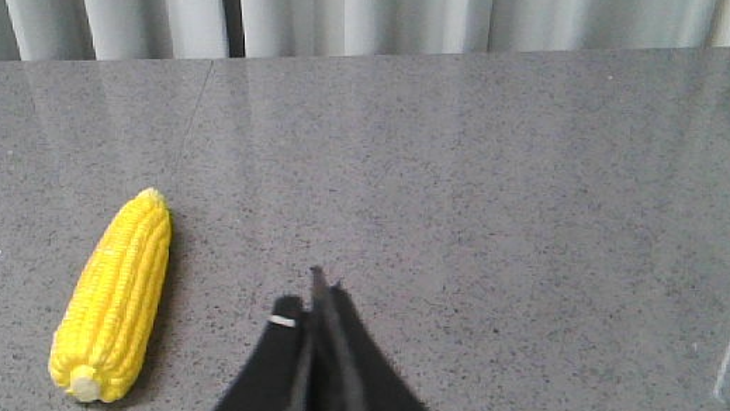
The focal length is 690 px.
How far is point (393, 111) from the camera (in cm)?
66.9
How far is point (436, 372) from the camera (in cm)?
40.2
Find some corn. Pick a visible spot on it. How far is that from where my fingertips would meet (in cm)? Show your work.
Where the fingertips would meet: pixel (320, 346), depth: about 11.7 cm
Corn: pixel (101, 335), depth: about 37.3 cm
Ahead = object depth - fingertip depth = 37.3 - 11.7 = 25.6 cm
Right of the fingertips: about -11.0 cm
Down from the fingertips: about 6.4 cm
Total distance = sqrt(ahead^2 + right^2 + down^2) = sqrt(25.6^2 + (-11.0)^2 + 6.4^2) = 28.6 cm
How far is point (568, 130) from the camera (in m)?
0.629
